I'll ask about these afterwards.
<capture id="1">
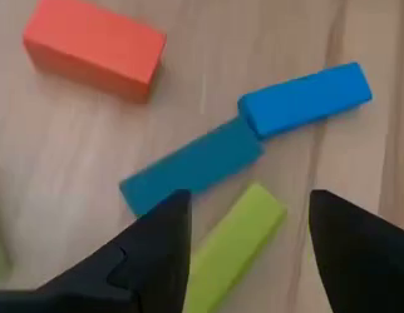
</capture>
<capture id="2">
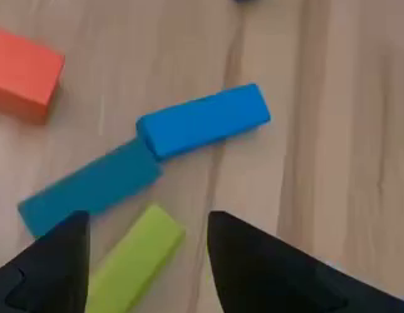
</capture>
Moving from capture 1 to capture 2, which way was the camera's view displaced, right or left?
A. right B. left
A
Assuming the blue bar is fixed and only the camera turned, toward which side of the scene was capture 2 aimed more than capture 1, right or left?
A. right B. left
A
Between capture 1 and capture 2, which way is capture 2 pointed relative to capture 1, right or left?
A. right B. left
A
